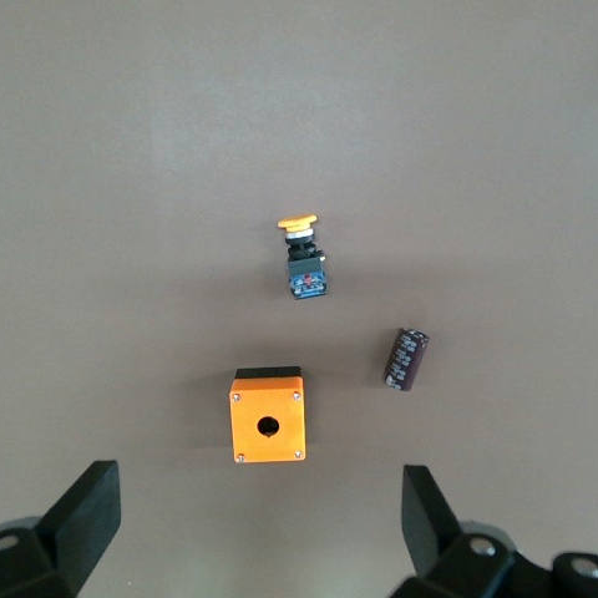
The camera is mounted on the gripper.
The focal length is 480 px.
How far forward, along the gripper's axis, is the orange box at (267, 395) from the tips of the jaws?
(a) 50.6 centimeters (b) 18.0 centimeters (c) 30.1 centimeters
c
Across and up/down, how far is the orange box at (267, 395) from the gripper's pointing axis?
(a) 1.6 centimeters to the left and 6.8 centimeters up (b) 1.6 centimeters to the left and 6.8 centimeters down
b
